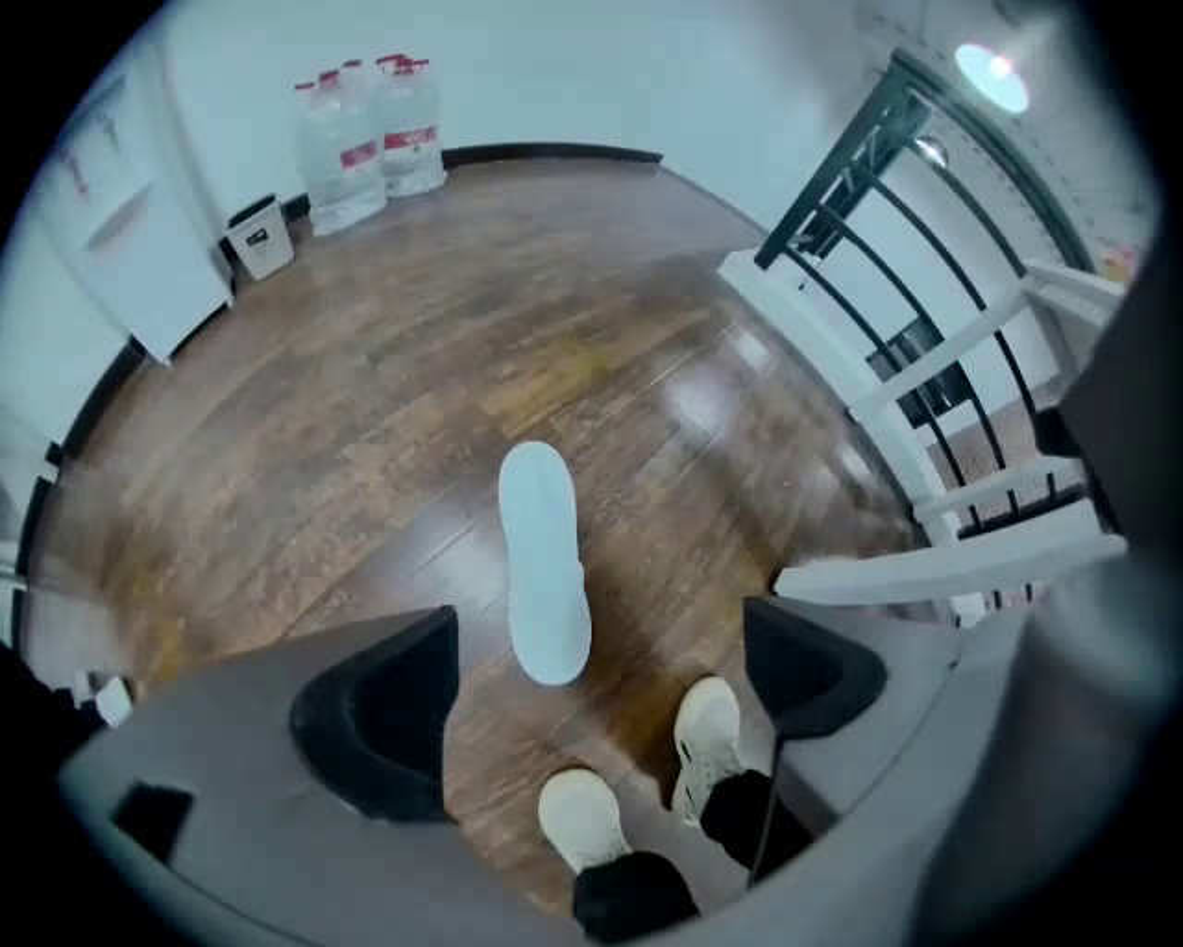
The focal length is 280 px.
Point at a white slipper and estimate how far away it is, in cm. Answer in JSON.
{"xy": [536, 491], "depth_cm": 42.1}
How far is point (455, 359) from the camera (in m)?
0.486
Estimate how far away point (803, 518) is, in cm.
60.4
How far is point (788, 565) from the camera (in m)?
0.545
